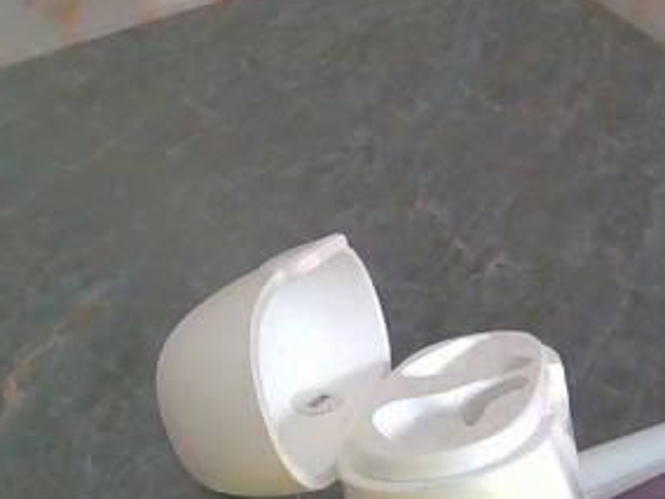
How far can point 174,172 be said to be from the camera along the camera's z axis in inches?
26.24

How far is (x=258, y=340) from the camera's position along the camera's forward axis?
85mm

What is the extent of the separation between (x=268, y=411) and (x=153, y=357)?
0.48 m

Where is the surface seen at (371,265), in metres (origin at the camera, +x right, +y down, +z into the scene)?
(0.027, 0.011, 0.618)

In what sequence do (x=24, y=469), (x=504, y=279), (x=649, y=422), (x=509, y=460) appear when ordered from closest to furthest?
(x=509, y=460), (x=24, y=469), (x=649, y=422), (x=504, y=279)

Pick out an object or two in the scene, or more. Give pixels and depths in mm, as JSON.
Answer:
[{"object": "white charging case", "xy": [455, 469], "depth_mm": 78}]

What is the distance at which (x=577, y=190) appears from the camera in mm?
689

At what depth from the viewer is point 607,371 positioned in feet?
1.87

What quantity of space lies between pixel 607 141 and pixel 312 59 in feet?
0.83

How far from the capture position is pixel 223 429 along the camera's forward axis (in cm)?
8.4

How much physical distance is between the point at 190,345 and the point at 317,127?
2.086ft

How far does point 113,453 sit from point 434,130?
35.6cm

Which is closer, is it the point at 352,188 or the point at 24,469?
the point at 24,469

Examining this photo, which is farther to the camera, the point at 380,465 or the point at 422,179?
the point at 422,179

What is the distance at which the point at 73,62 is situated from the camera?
748 millimetres

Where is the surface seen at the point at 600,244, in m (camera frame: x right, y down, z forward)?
(0.195, -0.003, 0.651)

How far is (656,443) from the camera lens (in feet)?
0.68

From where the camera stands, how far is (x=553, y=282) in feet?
2.04
